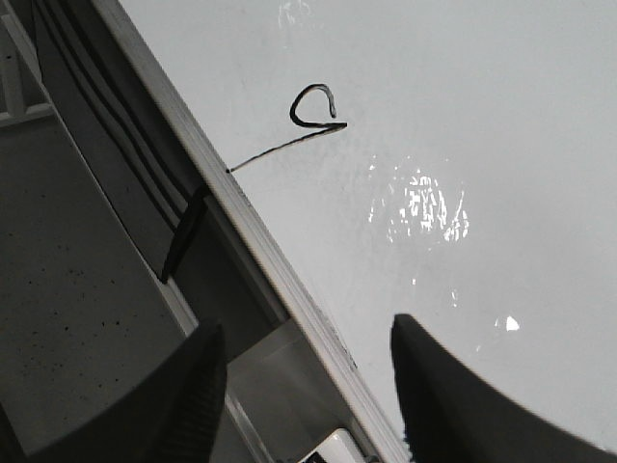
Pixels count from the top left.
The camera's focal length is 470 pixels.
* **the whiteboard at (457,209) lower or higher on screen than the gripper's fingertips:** Higher
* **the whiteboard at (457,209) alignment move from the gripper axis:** Right: 9.6 cm, then down: 2.9 cm
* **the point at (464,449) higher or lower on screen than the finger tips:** Lower
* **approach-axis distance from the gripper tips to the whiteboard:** 18.9 cm
